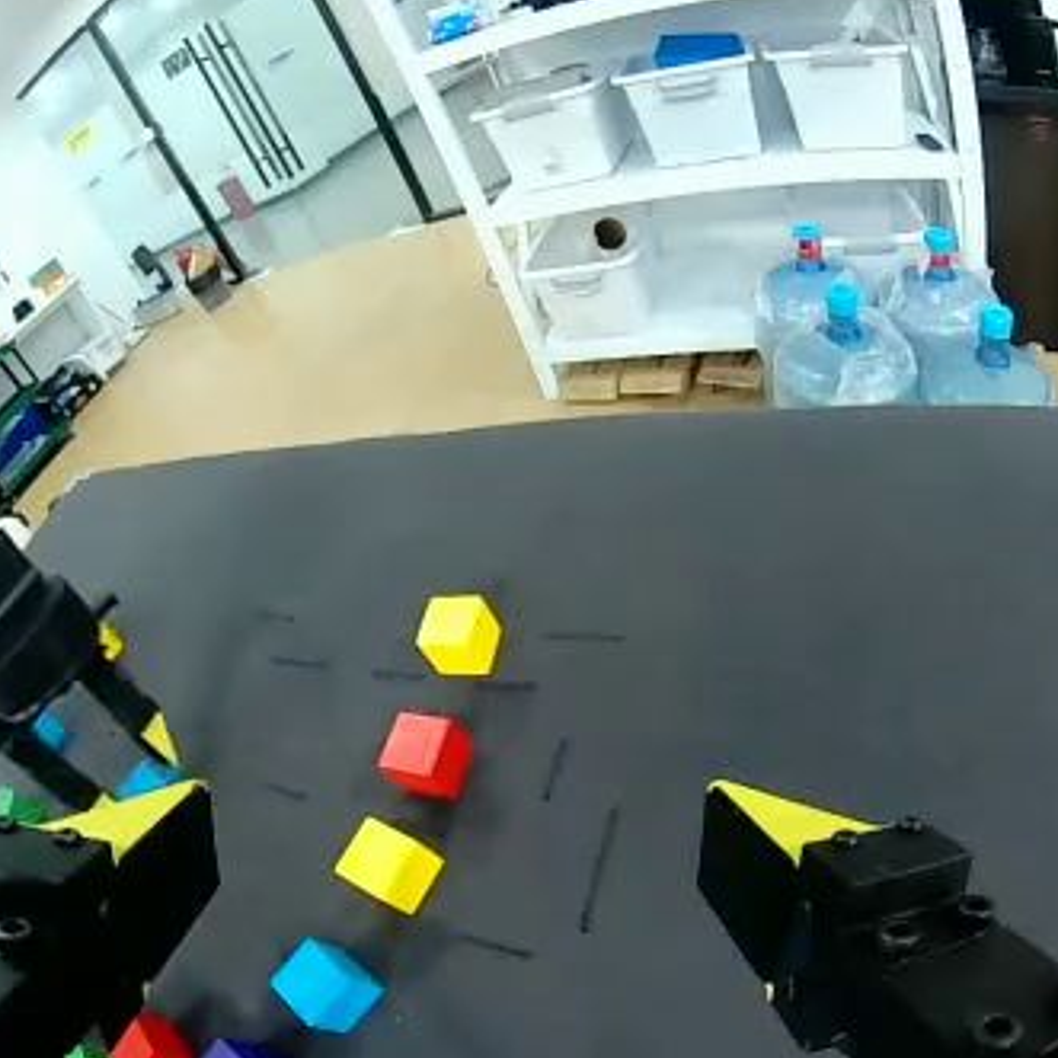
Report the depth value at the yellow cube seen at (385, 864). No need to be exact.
27 cm.

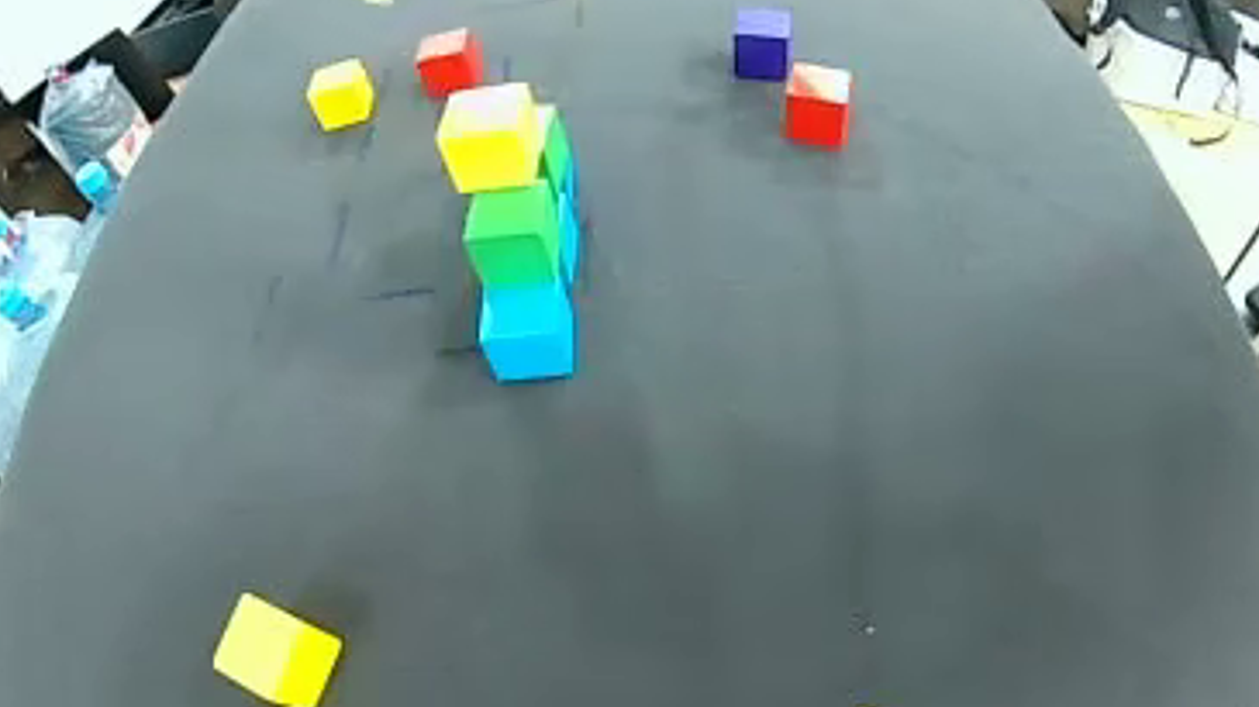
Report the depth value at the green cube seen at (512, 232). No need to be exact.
25 cm.

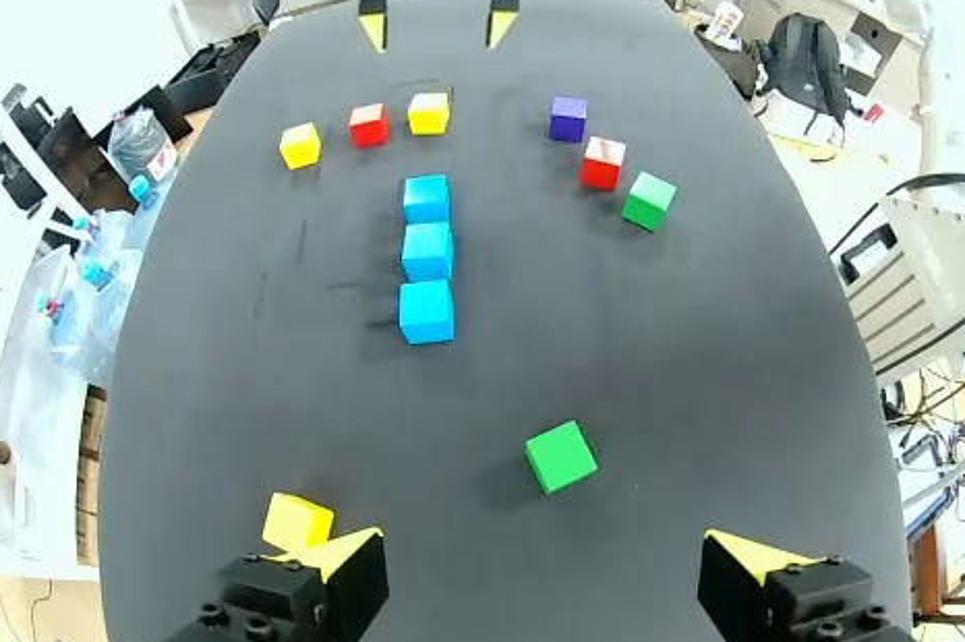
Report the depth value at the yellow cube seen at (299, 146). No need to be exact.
31 cm.

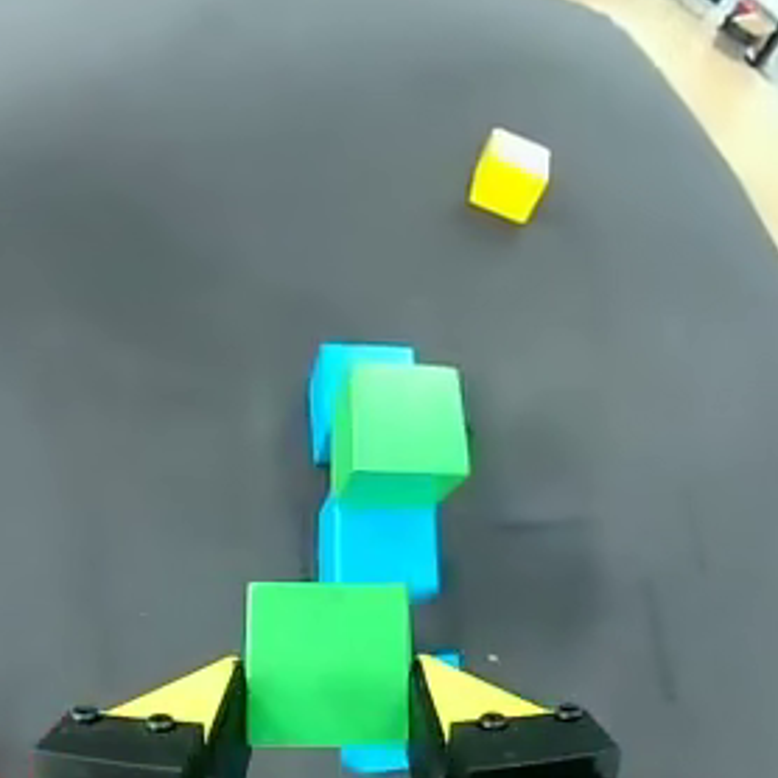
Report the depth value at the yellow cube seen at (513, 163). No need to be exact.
24 cm.

